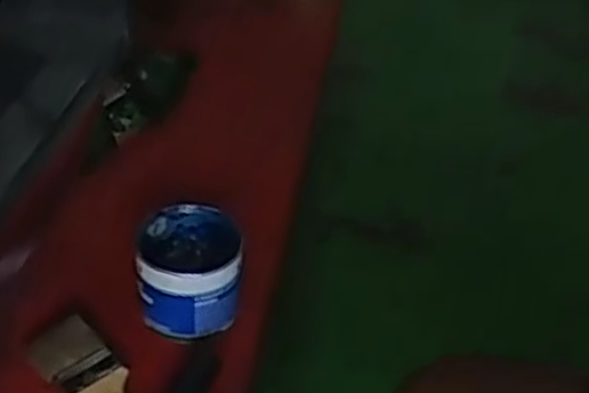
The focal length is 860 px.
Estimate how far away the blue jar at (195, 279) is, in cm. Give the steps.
Edges: (188, 203), (188, 340)
Physical span ≈ 13.3 cm
Apparent span = 340 - 203 = 137 px
Depth = focal length · physical span / apparent span = 860 · 13.3 / 137 = 83.5 cm
